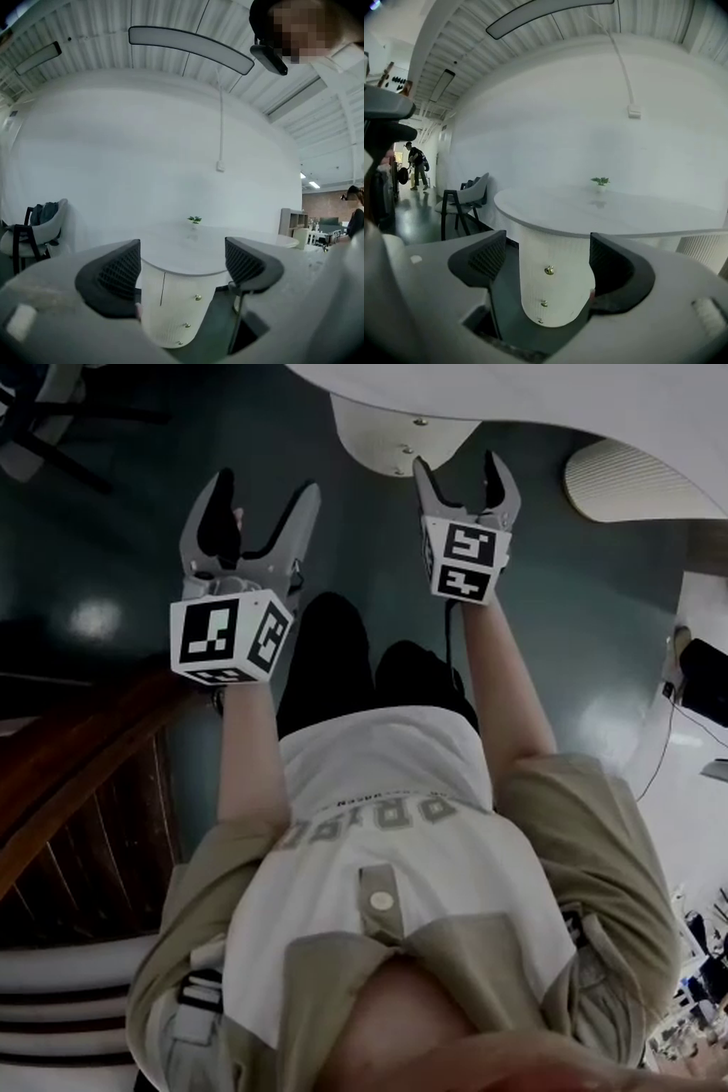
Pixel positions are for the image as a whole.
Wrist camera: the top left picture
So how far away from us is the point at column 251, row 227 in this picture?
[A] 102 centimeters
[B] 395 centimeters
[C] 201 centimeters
[A]
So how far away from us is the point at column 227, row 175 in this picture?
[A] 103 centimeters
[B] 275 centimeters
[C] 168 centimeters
[A]
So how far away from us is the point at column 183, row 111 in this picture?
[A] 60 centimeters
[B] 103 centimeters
[B]
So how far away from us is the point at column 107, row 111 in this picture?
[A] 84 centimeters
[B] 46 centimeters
[A]
